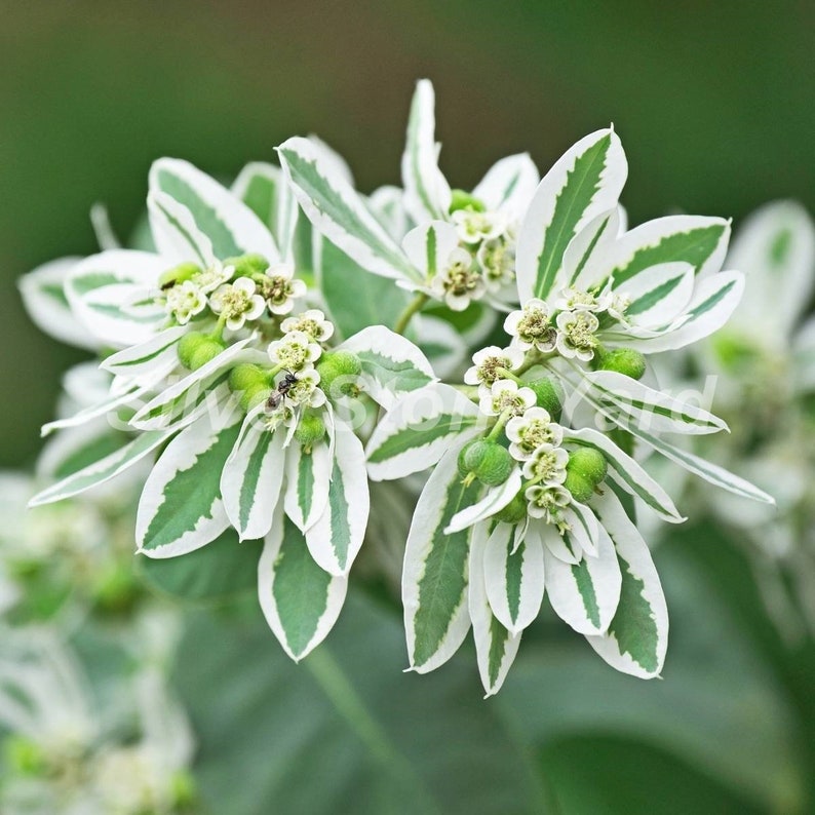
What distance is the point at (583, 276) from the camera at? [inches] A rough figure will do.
The point at (583, 276) sits about 9 in away.
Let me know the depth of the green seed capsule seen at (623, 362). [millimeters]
Around 220 mm.
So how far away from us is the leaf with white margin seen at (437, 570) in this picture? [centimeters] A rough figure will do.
Depth: 22 cm.
